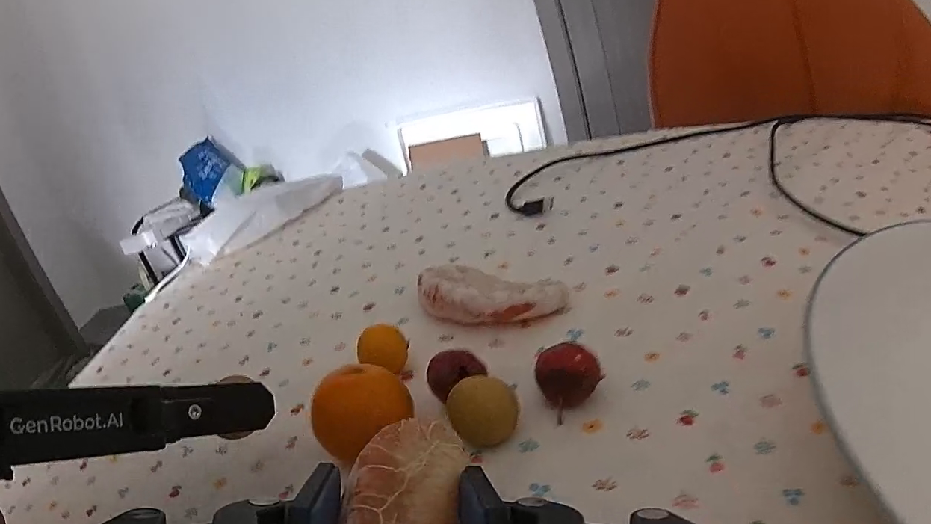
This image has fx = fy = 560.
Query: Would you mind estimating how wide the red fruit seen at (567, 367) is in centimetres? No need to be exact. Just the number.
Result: 2
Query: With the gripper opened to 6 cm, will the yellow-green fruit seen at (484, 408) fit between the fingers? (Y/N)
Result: Y.
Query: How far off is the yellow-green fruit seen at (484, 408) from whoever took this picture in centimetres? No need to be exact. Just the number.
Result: 19
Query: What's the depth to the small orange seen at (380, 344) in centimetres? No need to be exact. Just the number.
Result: 25
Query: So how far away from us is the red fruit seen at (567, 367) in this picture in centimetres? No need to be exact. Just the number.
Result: 20
